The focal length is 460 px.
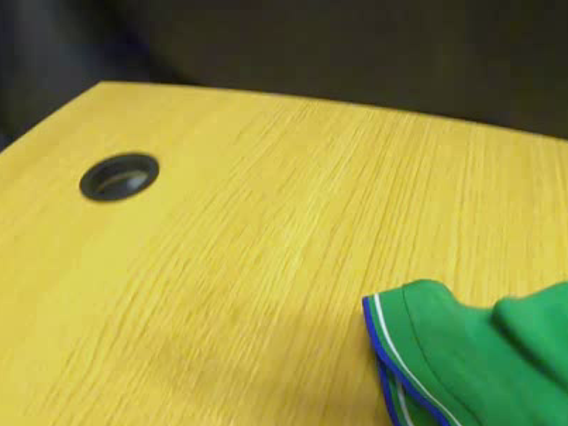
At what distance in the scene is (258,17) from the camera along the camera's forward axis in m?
0.268

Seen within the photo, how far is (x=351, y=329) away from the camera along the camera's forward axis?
17.6cm

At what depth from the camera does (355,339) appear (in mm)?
172

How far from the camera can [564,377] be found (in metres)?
0.126

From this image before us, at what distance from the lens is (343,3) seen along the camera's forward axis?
24.2 centimetres
